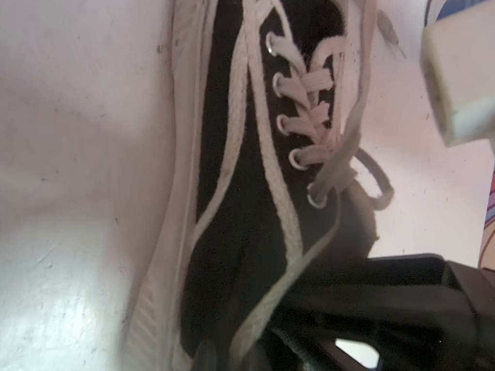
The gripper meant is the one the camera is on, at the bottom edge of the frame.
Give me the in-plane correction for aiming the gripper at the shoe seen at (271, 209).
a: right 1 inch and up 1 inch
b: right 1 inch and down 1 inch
a: right 1 inch and up 1 inch
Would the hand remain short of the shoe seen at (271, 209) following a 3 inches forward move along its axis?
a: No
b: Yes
a: No
